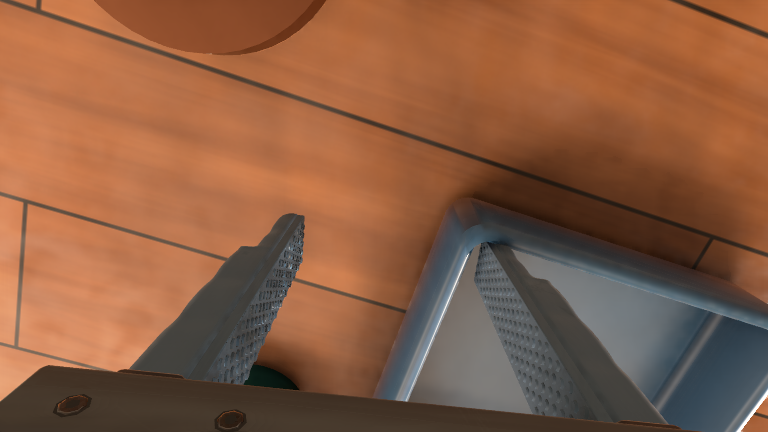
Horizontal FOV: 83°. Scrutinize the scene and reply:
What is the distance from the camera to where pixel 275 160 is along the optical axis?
9.06 inches

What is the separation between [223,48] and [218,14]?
1.1 cm

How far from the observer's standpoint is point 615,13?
207 mm

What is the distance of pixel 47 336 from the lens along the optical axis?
26.5 centimetres

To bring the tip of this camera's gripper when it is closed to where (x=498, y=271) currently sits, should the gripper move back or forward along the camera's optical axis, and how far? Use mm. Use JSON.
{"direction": "back", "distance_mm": 34}

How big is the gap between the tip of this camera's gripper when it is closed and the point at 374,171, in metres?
0.047

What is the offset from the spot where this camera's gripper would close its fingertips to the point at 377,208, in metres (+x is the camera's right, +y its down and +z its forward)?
(-0.007, -0.020, 0.031)

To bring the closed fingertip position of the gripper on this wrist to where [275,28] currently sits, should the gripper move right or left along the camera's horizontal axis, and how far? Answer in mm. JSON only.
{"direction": "left", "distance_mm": 41}

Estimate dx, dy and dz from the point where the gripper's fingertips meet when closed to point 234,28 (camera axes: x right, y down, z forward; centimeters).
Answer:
(-5.6, -8.1, -5.7)

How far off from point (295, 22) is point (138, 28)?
0.179ft

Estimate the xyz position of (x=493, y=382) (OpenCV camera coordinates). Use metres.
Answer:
(0.067, 0.103, 0.266)

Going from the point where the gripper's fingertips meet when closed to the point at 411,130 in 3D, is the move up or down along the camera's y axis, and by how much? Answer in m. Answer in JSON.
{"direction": "up", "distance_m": 0.060}

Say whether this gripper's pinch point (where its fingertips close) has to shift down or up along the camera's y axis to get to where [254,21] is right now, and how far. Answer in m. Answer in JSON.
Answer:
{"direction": "up", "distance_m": 0.083}

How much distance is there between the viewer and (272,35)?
15.1 cm

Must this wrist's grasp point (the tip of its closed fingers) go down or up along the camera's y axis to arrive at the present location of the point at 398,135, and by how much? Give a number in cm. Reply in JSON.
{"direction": "up", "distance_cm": 5.8}

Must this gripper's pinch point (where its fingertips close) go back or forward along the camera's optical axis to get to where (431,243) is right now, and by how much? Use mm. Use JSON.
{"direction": "forward", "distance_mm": 37}

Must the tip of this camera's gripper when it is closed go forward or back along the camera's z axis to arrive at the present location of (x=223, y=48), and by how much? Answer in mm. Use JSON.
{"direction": "back", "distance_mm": 55}

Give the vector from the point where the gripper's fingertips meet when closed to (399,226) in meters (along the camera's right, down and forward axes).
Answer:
(0.005, -0.010, 0.034)

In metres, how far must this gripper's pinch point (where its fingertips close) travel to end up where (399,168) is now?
0.048

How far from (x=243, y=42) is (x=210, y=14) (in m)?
0.014
